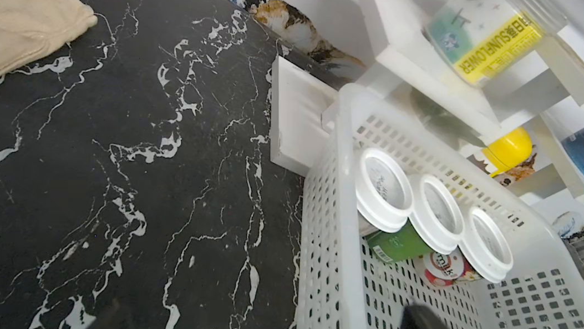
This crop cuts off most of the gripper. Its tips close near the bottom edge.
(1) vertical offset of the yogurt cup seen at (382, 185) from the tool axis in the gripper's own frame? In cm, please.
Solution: 11.5 centimetres down
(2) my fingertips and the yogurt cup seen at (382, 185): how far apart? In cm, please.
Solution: Approximately 25.8 centimetres
